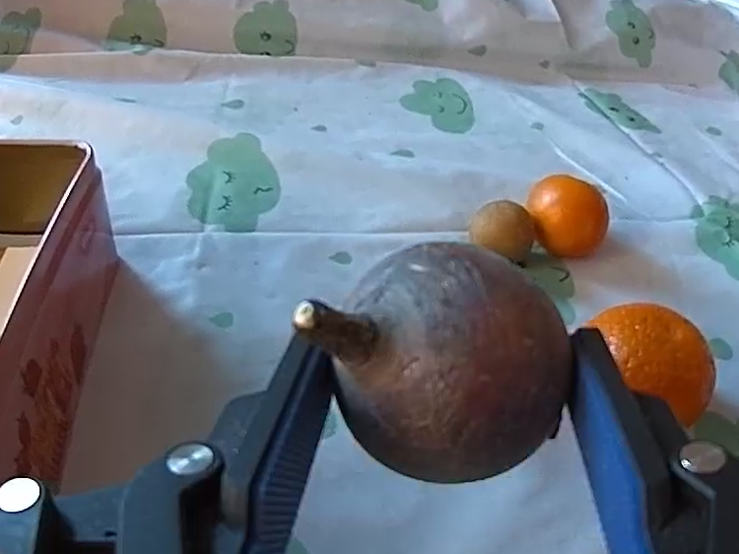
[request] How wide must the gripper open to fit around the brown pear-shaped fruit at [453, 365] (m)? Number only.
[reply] 0.044
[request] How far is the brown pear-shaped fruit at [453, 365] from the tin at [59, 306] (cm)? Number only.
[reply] 12.2
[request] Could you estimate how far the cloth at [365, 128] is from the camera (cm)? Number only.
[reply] 32.6
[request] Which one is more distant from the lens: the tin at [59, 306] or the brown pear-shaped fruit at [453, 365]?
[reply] tin
